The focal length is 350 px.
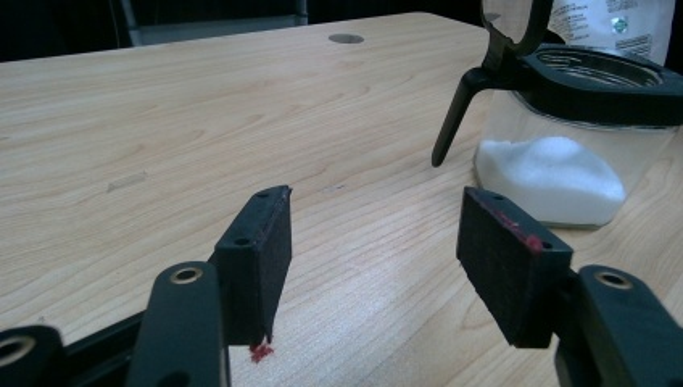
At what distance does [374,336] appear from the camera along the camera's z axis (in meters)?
0.14

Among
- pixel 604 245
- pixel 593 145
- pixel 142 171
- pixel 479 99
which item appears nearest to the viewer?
pixel 593 145

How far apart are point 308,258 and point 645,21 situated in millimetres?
310

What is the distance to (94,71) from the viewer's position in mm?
344

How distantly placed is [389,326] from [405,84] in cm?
27.7

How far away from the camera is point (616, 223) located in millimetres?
205

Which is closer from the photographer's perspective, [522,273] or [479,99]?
[522,273]

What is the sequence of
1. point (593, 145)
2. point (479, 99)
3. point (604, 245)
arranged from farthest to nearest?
point (479, 99), point (604, 245), point (593, 145)

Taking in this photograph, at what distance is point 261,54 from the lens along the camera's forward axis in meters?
0.41

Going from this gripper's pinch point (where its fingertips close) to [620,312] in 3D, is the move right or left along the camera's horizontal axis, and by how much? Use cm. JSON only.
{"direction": "right", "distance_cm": 3.5}

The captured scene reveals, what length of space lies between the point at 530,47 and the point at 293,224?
5.49 inches

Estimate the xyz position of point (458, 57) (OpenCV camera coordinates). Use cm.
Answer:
(14.8, -17.4, 44.3)

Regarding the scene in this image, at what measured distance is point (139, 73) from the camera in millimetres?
346

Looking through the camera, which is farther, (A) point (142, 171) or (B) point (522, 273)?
(A) point (142, 171)

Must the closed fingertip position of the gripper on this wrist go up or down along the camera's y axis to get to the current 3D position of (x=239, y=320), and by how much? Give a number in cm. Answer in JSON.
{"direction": "down", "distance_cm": 1.9}

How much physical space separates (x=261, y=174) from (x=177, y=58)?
0.809 feet

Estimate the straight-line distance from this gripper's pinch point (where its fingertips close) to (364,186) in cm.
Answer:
10.9

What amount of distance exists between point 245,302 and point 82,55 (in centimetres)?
43.7

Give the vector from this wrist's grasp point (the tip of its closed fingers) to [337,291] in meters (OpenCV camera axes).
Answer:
(-0.012, 0.037, 0.046)

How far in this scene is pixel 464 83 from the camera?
0.18 meters

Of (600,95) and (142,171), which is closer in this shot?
(600,95)

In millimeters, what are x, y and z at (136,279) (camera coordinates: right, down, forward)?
(-94, 39, 158)

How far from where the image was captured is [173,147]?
0.24m

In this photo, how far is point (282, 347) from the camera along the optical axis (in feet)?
0.45

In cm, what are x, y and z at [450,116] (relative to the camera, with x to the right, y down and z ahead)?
(6.0, -4.3, 19.5)

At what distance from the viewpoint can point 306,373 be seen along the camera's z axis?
130 mm

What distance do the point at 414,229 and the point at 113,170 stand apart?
0.19 m
